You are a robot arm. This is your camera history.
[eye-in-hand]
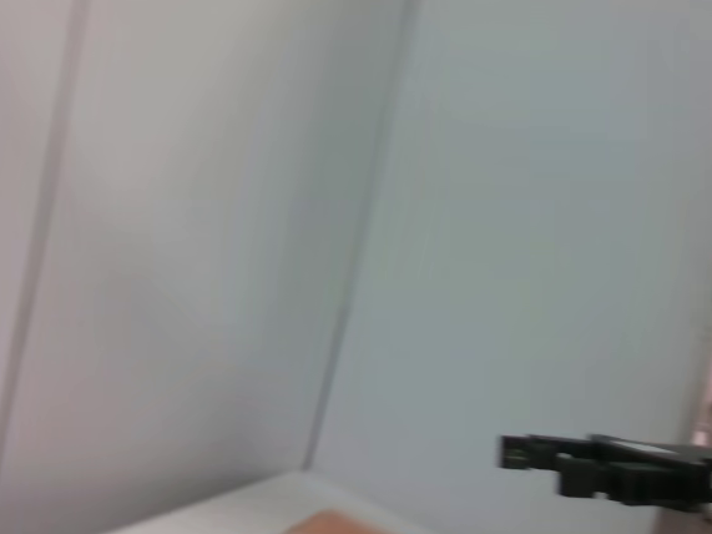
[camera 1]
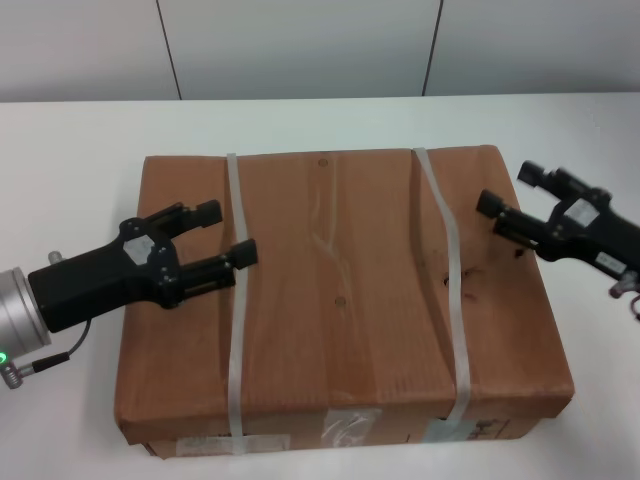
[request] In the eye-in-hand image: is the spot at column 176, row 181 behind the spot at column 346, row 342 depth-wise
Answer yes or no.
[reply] no
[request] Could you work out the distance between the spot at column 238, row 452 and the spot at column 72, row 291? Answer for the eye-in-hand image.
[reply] approximately 0.31 meters
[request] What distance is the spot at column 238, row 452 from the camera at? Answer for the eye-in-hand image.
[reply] approximately 0.88 meters
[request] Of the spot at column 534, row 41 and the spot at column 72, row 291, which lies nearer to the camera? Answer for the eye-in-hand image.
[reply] the spot at column 72, row 291
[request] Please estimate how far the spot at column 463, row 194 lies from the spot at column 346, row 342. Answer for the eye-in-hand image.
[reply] approximately 0.24 meters
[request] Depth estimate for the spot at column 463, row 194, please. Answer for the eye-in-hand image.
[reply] approximately 0.87 meters
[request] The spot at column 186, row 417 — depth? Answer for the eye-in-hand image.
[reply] approximately 0.81 meters
